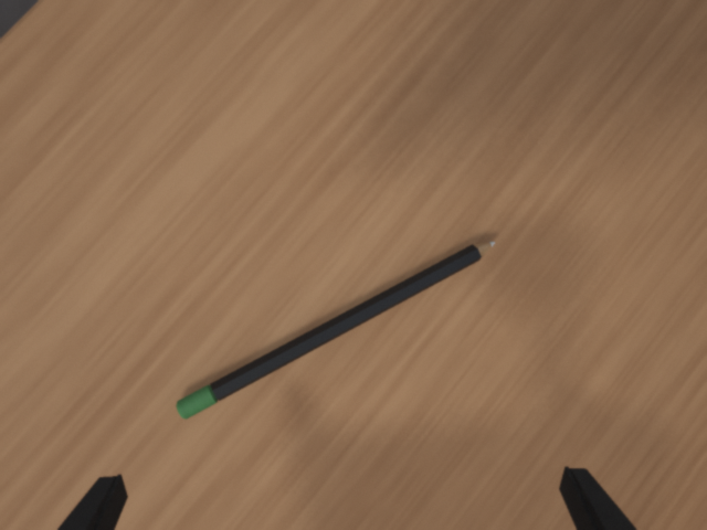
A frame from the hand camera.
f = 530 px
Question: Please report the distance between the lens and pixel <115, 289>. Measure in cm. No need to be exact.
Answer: Around 20 cm.

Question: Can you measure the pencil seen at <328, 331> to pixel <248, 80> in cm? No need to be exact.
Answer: Approximately 10 cm.

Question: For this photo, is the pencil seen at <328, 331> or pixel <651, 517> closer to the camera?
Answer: Going with the pencil seen at <328, 331>.

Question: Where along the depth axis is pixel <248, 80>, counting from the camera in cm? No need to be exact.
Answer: Roughly 20 cm from the viewpoint.

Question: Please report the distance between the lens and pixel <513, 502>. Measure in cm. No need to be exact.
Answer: I'd estimate 24 cm.

